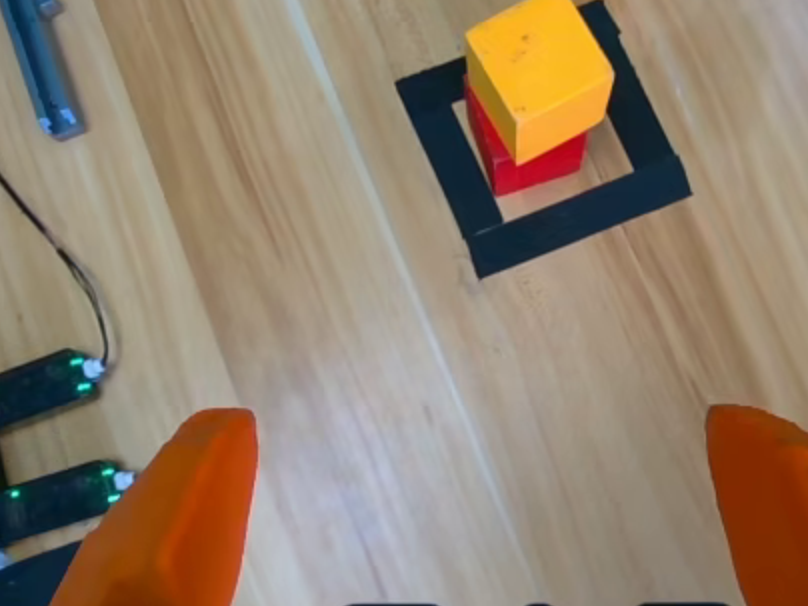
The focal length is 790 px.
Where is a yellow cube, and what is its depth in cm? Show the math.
Pixel: (539, 65)
Opposite edges: (504, 12), (575, 135)
Apparent span = √((575 - 504)² + (135 - 12)²) = 142 px
Actual span ≈ 5.1 cm
Depth = focal length × actual span / apparent span = 790 × 5.1 / 142 = 28.4 cm
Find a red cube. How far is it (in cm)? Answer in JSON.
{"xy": [561, 163], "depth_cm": 33.5}
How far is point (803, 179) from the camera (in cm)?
34.4
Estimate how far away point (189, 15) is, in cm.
37.1
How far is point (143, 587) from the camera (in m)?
0.099
